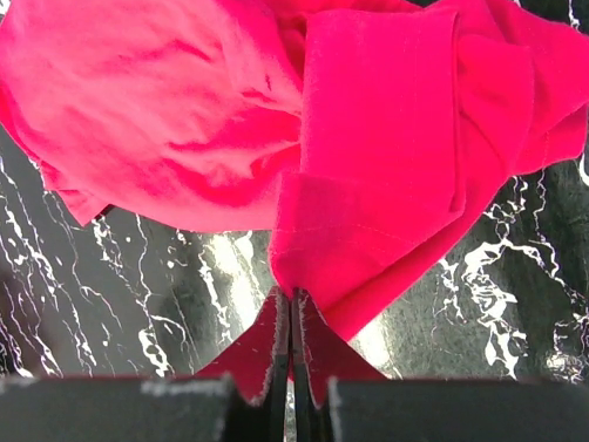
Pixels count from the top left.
What's the distance from my viewpoint to the surface at 74,192? [inches] I'd say 15.8 inches.
What's the distance from my viewpoint to the surface at 41,133? [inches] I'd say 14.7 inches.
What's the distance from my viewpoint to the surface at 55,124? [inches] I'd say 14.3 inches.
What's the distance from my viewpoint to the surface at 424,85? [inches] I'd say 7.5 inches.
What's the distance from my viewpoint to the surface at 540,430? [inches] I'd say 1.2 inches.
What's the distance from my viewpoint to the surface at 15,281? [inches] I'd say 19.6 inches.
